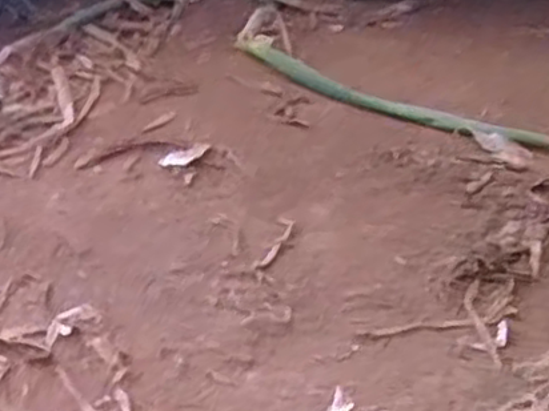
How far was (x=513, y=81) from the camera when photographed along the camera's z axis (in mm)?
1074

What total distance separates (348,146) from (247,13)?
33.8 cm

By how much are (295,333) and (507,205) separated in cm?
24.8

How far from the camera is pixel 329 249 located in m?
0.778

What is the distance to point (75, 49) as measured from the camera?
3.734 feet

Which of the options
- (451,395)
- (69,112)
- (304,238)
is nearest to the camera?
(451,395)

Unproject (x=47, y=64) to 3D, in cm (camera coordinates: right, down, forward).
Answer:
(-27.1, -16.9, 108.2)

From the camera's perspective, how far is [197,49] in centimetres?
113.2

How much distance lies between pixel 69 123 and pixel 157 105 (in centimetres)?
10.5

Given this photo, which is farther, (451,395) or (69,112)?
(69,112)

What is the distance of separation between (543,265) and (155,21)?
0.676 metres

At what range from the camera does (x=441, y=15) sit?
1.125 meters

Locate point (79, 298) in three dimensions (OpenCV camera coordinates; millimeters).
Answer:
(-155, 74, 720)

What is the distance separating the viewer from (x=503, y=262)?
73.5 centimetres

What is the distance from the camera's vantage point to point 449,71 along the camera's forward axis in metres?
1.103

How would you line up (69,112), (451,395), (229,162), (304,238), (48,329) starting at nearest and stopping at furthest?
(451,395), (48,329), (304,238), (229,162), (69,112)

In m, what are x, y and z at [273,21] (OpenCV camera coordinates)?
(-0.001, -0.239, 1.157)

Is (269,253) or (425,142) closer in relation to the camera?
(269,253)

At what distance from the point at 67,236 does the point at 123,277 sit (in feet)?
0.314

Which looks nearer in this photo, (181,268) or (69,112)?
(181,268)

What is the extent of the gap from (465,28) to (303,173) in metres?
0.361

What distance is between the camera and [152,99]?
3.391 feet

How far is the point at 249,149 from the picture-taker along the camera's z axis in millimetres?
922
